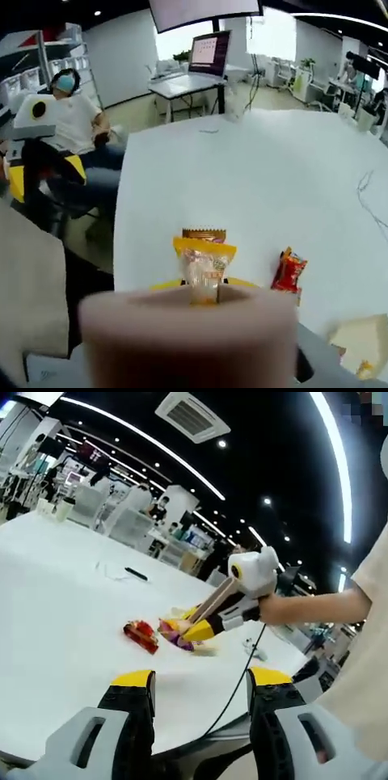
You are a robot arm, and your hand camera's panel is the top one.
- range to the red packet @ [289, 272]: 6.8 inches.
- depth at the yellow-orange wrapped snack @ [202, 267]: 4.5 inches.
- distance camera to the surface at [194, 122]: 22.4 inches.
- proximity winner the surface at [184, 107] vs the surface at [205, 260]: The surface at [205, 260].
